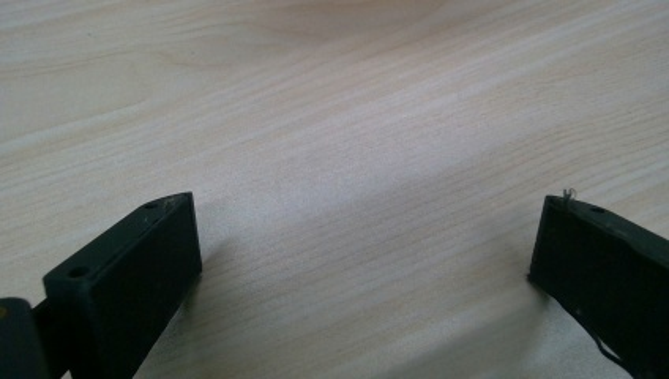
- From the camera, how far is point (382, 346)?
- Maybe 8.9 centimetres.
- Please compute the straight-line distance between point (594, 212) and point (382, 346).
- Best guess: 5.8 centimetres.
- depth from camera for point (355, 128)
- Looks like 11.8 centimetres.
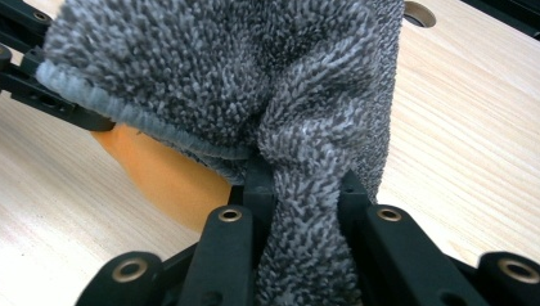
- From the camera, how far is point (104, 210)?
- Maybe 17.2 centimetres.
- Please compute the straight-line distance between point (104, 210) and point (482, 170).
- Best guess: 29.7 centimetres.
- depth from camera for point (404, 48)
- Looks like 30.6 centimetres.
